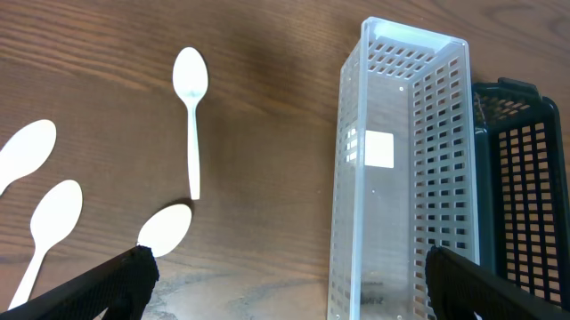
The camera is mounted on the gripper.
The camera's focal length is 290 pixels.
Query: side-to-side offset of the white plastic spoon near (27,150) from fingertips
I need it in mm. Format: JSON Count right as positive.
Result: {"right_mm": -256}
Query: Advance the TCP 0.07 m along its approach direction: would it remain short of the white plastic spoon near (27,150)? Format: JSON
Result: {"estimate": true}
